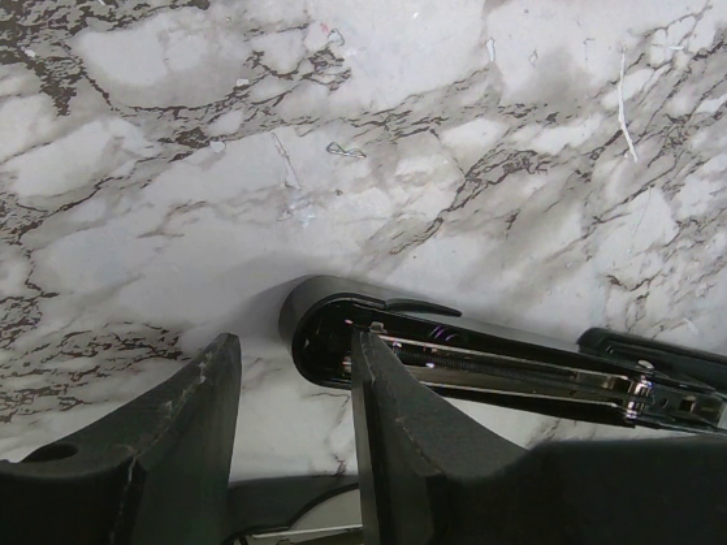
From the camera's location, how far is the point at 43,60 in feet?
0.41

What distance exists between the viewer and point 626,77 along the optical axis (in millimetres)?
204

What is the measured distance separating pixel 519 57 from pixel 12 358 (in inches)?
6.77

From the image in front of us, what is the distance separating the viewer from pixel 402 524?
0.211ft

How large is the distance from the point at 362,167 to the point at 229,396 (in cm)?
8.1

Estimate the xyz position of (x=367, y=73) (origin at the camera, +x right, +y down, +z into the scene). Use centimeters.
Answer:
(0.1, -5.6, 16.0)

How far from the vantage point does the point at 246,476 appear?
18.2cm

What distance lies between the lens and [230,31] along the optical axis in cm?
14.0

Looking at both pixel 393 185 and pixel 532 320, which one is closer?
pixel 393 185

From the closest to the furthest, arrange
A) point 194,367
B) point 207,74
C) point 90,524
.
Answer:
point 90,524, point 194,367, point 207,74

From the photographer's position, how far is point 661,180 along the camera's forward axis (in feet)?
0.75

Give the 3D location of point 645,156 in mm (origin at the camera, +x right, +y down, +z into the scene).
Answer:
(107, -44, 221)

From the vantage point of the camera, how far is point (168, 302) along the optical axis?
15.3 cm

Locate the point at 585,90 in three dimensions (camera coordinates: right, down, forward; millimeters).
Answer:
(76, -62, 198)

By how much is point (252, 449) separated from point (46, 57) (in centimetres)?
12.6

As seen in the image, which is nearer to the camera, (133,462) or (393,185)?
(133,462)

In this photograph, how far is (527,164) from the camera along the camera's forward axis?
19.6 cm

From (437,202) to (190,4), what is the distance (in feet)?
0.30

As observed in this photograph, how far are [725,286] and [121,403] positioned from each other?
26.4 centimetres

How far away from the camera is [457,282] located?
0.20 meters

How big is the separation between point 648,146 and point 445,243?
93mm

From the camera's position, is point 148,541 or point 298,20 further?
point 298,20

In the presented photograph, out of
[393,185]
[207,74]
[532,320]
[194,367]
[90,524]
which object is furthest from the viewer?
[532,320]
